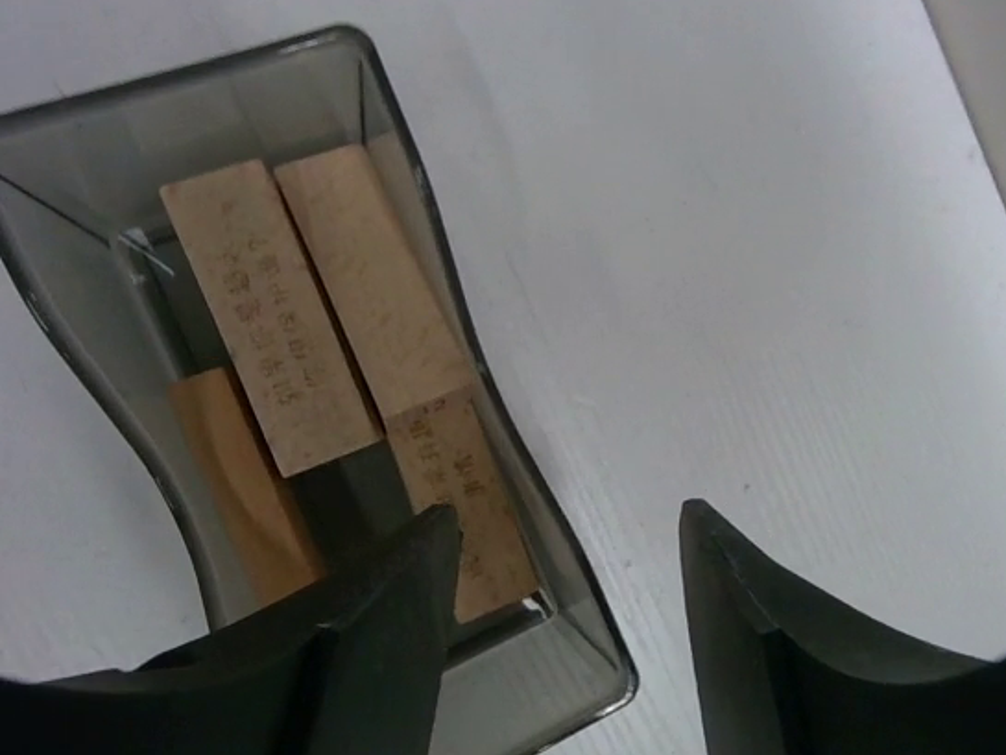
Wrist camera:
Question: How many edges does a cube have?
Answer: Twelve

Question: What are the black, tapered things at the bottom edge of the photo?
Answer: The gripper's fingers

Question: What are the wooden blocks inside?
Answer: A clear grey plastic container

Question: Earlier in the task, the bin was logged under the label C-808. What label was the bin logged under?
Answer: C-808

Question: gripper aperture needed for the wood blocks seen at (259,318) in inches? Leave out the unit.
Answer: 1.0

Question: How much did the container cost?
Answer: Can't tell from the photo

